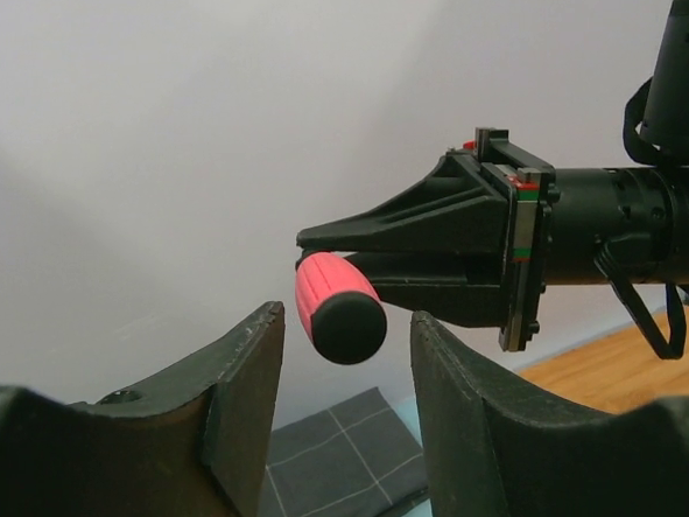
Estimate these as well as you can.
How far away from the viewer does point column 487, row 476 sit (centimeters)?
6.4 centimeters
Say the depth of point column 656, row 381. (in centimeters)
58.6 centimeters
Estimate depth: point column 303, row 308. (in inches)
4.6 inches
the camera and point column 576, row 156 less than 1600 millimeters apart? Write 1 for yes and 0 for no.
1
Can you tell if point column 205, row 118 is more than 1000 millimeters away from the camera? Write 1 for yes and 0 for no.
0
